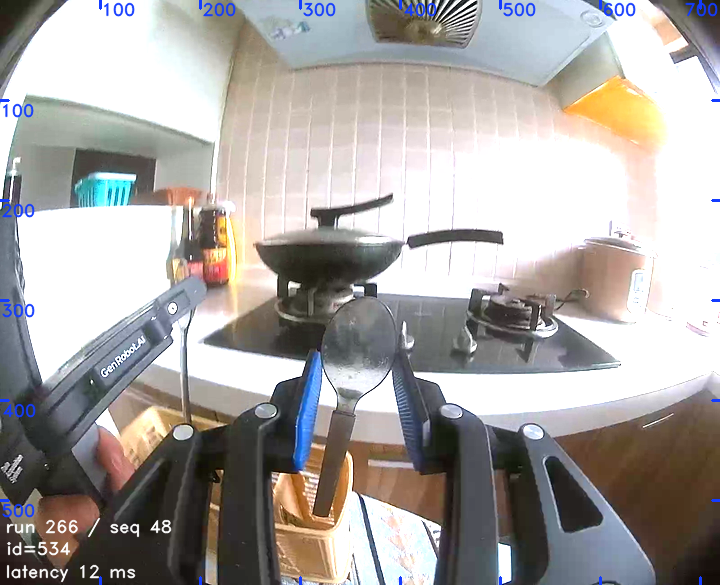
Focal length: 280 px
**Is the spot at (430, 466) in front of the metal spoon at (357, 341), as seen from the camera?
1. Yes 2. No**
1

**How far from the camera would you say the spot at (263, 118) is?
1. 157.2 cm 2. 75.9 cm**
2

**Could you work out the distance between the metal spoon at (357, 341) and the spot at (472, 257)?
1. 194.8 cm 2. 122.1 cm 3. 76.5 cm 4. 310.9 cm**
3

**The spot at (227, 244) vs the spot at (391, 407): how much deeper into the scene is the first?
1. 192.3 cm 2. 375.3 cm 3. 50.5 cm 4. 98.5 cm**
3

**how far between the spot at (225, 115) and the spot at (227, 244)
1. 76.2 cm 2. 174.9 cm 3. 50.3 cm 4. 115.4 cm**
3

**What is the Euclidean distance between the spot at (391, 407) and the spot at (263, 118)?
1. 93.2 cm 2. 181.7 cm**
1

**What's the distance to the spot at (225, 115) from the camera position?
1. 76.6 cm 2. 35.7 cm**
1

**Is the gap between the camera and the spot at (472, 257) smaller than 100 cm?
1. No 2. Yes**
2

